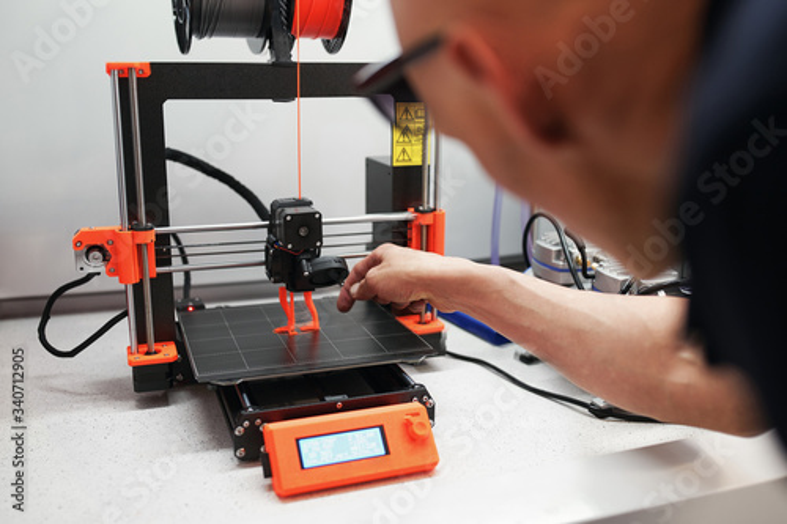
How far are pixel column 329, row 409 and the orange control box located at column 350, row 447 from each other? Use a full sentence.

Measured point to point, pixel column 329, row 409 and the orange control box located at column 350, row 447 are 0.06 metres apart.

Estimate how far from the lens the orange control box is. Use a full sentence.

Seen from the camera, the orange control box lies at a depth of 1.16 metres.

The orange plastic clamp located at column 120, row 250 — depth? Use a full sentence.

The distance from the camera to the orange plastic clamp located at column 120, row 250 is 1.27 metres.

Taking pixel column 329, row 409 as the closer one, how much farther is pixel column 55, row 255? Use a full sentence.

The distance from the camera to pixel column 55, row 255 minus the distance to pixel column 329, row 409 comes out to 0.39 metres.

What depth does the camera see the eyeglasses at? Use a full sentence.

Looking through the camera, the eyeglasses are about 0.61 metres away.

